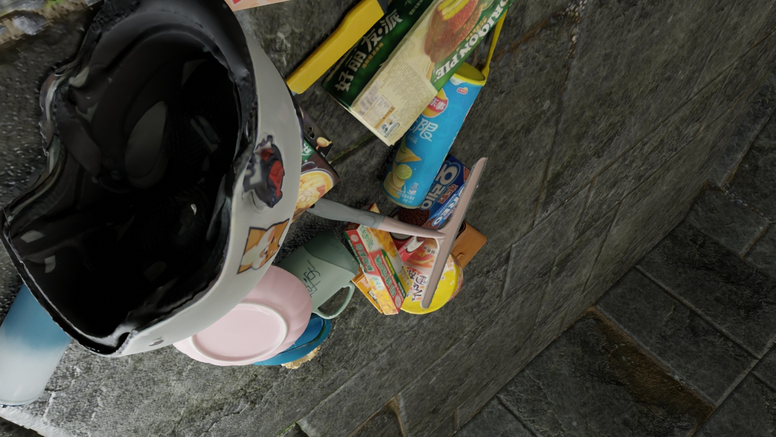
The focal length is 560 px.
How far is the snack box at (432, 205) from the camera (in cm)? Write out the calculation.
Edge pixels: (467, 168), (395, 244)
Physical size across the line of sight ≈ 17.6 cm
Apparent size = sqrt((467 - 395)^2 + (244 - 168)^2) = 105 px
Distance = focal length * physical size / apparent size = 560 * 17.6 / 105 = 93.9 cm
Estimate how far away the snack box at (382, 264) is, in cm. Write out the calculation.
Edge pixels: (356, 224), (396, 314)
Physical size across the line of sight ≈ 14.9 cm
Apparent size = sqrt((396 - 356)^2 + (314 - 224)^2) = 98 px
Distance = focal length * physical size / apparent size = 560 * 14.9 / 98 = 85.1 cm
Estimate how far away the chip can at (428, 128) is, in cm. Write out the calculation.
Edge pixels: (467, 63), (395, 204)
Physical size across the line of sight ≈ 22.3 cm
Apparent size = sqrt((467 - 395)^2 + (204 - 63)^2) = 158 px
Distance = focal length * physical size / apparent size = 560 * 22.3 / 158 = 79.0 cm
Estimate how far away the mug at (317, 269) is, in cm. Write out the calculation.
Edge pixels: (298, 247), (344, 310)
Physical size across the line of sight ≈ 11.1 cm
Apparent size = sqrt((344 - 298)^2 + (310 - 247)^2) = 78 px
Distance = focal length * physical size / apparent size = 560 * 11.1 / 78 = 79.7 cm
